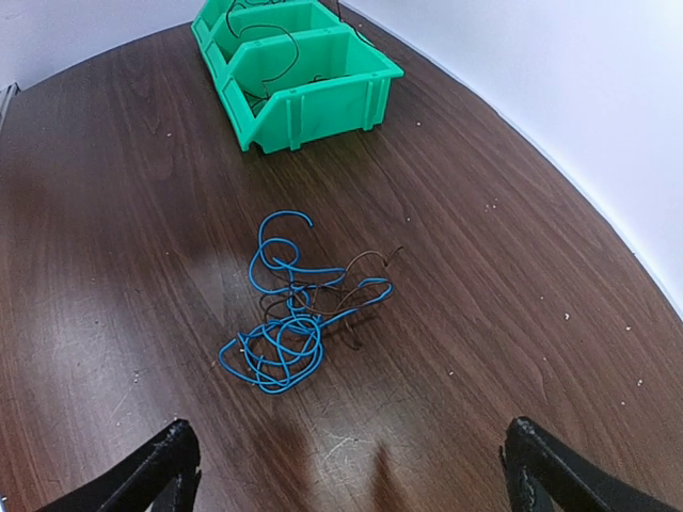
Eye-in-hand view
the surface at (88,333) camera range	0.251 metres.
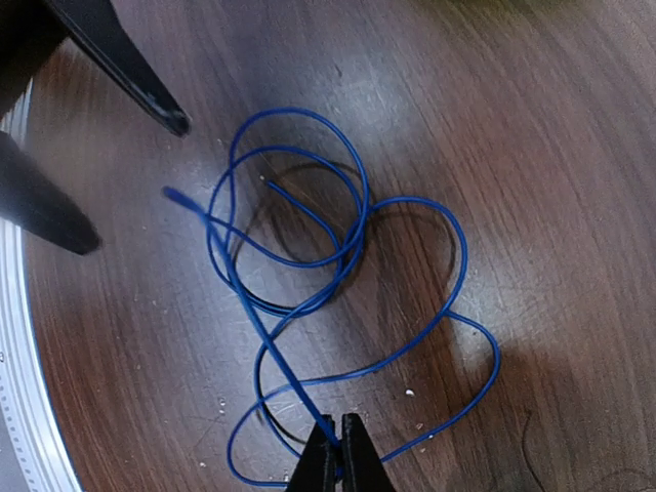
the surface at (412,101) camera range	0.145 metres.
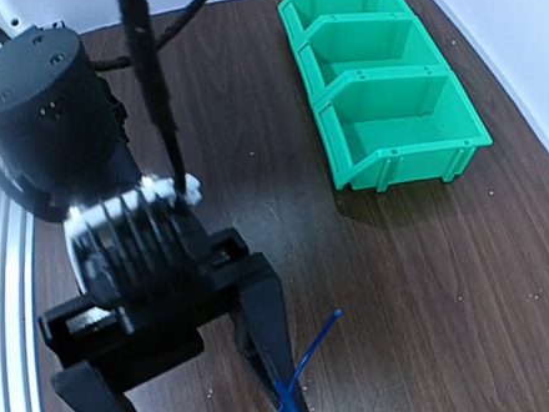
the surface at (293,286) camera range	0.429 metres.
